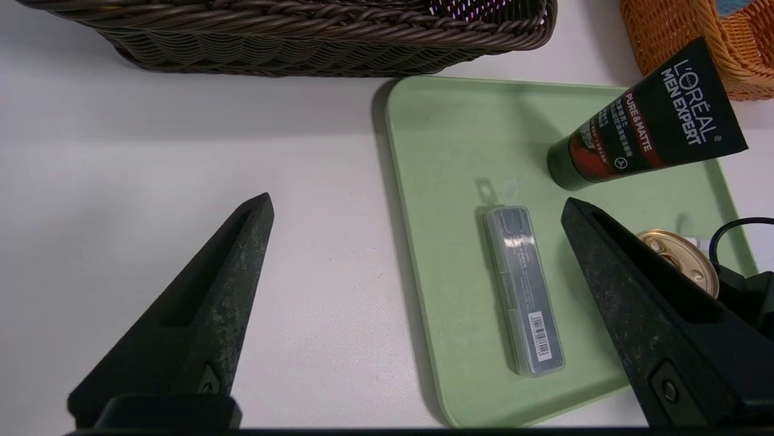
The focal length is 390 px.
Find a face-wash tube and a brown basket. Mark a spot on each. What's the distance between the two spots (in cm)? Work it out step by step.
Face-wash tube: pixel (667, 126), depth ~ 26.2 cm
Brown basket: pixel (355, 38), depth ~ 19.9 cm
Difference across the image ~ 20.9 cm
Depth difference = 26.2 - 19.9 = 6.3 cm
Straight-line distance = sqrt(difference across the image**2 + depth difference**2) = sqrt(20.9**2 + 6.3**2) = 21.8 cm
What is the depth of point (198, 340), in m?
0.072
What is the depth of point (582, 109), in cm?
38.1
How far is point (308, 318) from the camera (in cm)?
24.6
